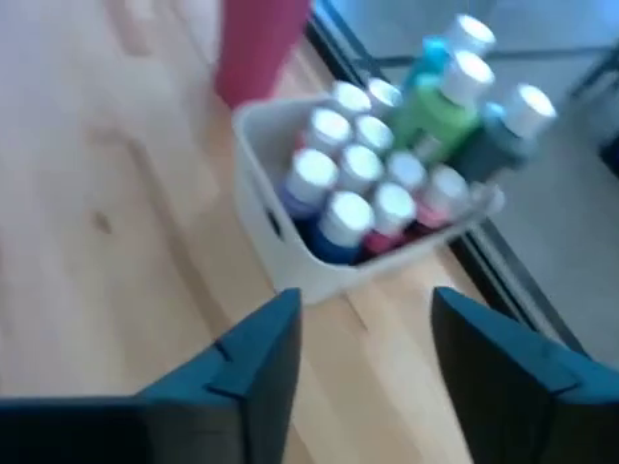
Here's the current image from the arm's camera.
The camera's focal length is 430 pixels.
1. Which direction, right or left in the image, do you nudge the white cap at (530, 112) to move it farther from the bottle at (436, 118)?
Right
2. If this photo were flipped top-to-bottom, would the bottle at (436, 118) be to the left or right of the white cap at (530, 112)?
Left
